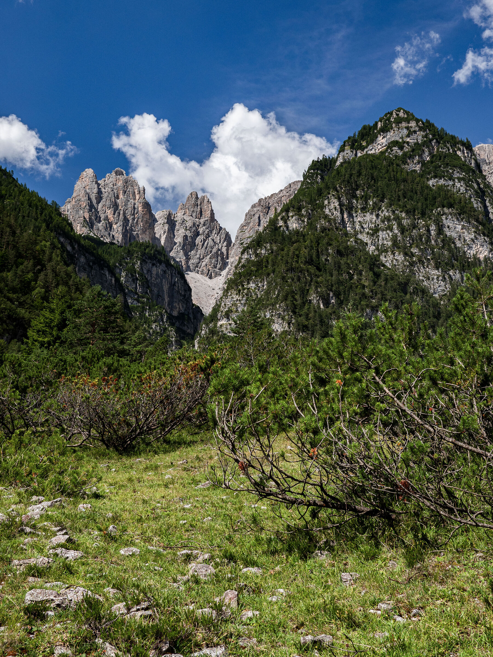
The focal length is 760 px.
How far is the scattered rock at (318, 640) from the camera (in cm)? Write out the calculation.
Edge pixels: (300, 640), (333, 640)
Actual size ~ 18.1 cm
Size in pixels = 333 - 300 = 33 px
Distance from the camera = focal length * actual size / size in pixels = 760 * 18.1 / 33 = 416.8 cm
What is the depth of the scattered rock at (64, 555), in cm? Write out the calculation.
Edge pixels: (49, 550), (82, 556)
Actual size ~ 26.6 cm
Size in pixels = sqrt((82 - 49)**2 + (556 - 550)**2) = 34 px
Distance from the camera = focal length * actual size / size in pixels = 760 * 26.6 / 34 = 594.6 cm
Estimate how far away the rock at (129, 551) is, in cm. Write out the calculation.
Edge pixels: (119, 552), (139, 550)
Actual size ~ 16.8 cm
Size in pixels = sqrt((139 - 119)**2 + (552 - 550)**2) = 20 px
Distance from the camera = focal length * actual size / size in pixels = 760 * 16.8 / 20 = 638.4 cm
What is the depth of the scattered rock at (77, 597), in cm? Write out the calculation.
Edge pixels: (60, 606), (101, 597)
Actual size ~ 27.2 cm
Size in pixels = sqrt((101 - 60)**2 + (606 - 597)**2) = 42 px
Distance from the camera = focal length * actual size / size in pixels = 760 * 27.2 / 42 = 492.2 cm
